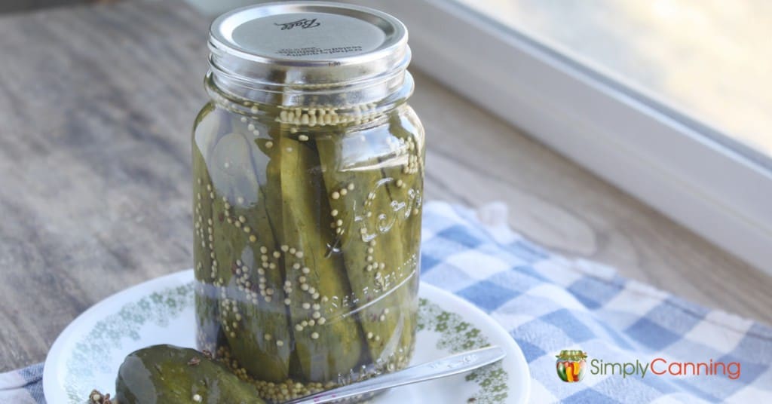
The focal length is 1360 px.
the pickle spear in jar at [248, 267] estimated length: 108 mm
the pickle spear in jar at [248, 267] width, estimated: 28 mm
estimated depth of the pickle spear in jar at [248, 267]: 597 mm
